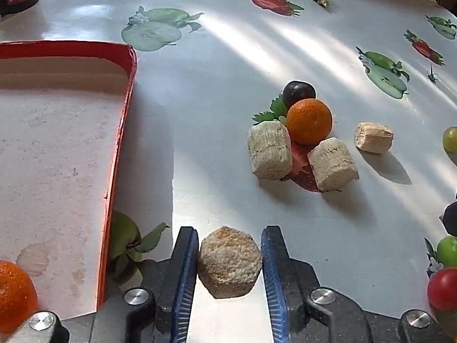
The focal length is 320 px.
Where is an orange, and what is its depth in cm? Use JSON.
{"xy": [309, 123], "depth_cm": 22.8}
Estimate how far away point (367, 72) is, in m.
0.335
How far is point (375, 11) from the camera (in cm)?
47.9
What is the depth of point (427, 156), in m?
0.270
